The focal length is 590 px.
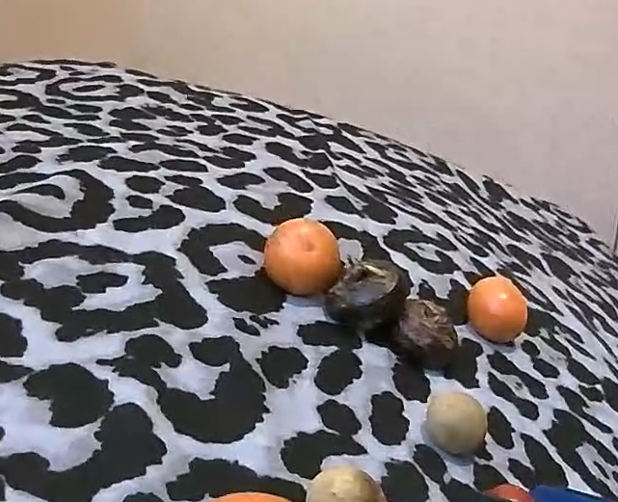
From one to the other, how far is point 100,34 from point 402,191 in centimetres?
93.2

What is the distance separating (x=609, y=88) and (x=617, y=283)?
958 millimetres

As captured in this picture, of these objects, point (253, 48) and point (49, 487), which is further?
point (253, 48)

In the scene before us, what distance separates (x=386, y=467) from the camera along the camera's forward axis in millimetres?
226

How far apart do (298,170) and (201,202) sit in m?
0.128

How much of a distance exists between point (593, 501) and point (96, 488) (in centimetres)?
19.7

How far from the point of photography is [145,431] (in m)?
0.196

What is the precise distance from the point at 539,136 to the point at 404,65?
0.368 metres

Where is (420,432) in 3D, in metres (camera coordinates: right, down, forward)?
(0.051, 0.079, 0.255)

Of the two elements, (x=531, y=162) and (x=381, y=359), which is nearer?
(x=381, y=359)

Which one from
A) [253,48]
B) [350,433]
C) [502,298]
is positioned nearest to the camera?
[350,433]

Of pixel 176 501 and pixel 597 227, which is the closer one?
pixel 176 501

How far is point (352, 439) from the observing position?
234 mm

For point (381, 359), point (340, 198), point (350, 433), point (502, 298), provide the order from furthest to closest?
point (340, 198) → point (502, 298) → point (381, 359) → point (350, 433)

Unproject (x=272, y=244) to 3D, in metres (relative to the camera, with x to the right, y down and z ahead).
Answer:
(-0.019, -0.004, 0.306)

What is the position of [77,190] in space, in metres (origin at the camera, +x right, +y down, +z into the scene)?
(-0.127, -0.039, 0.316)

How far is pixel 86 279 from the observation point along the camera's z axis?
25.9 centimetres

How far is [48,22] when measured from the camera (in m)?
1.143

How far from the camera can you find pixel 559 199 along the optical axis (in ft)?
4.641

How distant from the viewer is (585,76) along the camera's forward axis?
1290 mm

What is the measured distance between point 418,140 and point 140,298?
1.157m

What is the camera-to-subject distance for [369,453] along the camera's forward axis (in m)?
0.230

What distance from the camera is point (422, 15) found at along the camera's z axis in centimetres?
121.7
